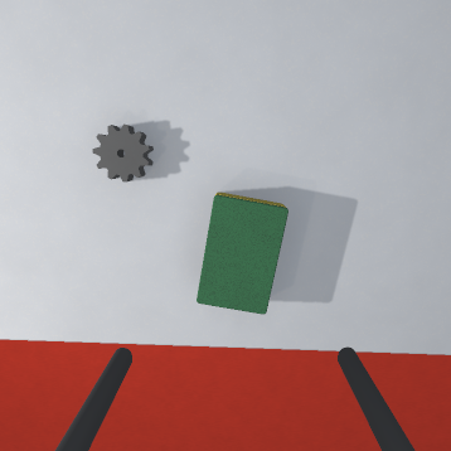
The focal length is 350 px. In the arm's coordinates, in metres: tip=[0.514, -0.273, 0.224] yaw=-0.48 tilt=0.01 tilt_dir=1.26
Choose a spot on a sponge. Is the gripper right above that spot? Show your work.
Sponge: at (241, 252)
Going straight down, the gripper lands at: (235, 248)
Gap right in the picture ≈ 0.006 m
Gap up in the picture ≈ -0.005 m
Picture right, in the arm's axes = (cos(yaw), sin(yaw)) = (cos(-0.48), sin(-0.48)) = (0.887, -0.462)
Picture up, in the arm's axes = (-sin(yaw), cos(yaw)) = (0.462, 0.887)
Move = gap right × picture right + gap up × picture up = 0.006 × (0.887, -0.462) + (-0.005) × (0.462, 0.887) = (0.003, -0.007) m
Target = tip + move = (0.514, -0.273) + (0.003, -0.007) = (0.517, -0.280) m
Distance to move = √(0.003² + (-0.007)²) = 0.008 m
Lined up (within 0.02 m)? 0.008 < 0.02, so yes
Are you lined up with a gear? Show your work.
Gear: at (115, 153)
Going straight down, the gripper lands at: (235, 248)
Gap right in the picture ≈ -0.113 m
Gap up in the picture ≈ 0.087 m
Picture right, in the arm's axes = (cos(yaw), sin(yaw)) = (cos(-0.48), sin(-0.48)) = (0.887, -0.462)
Picture up, in the arm's axes = (-sin(yaw), cos(yaw)) = (0.462, 0.887)
Move = gap right × picture right + gap up × picture up = -0.113 × (0.887, -0.462) + 0.087 × (0.462, 0.887) = (-0.060, 0.129) m
Target = tip + move = (0.514, -0.273) + (-0.060, 0.129) = (0.454, -0.144) m
Distance to move = √((-0.060)² + 0.129²) = 0.142 m
Lined up (within 0.02 m)? 0.142 ≥ 0.02, so no
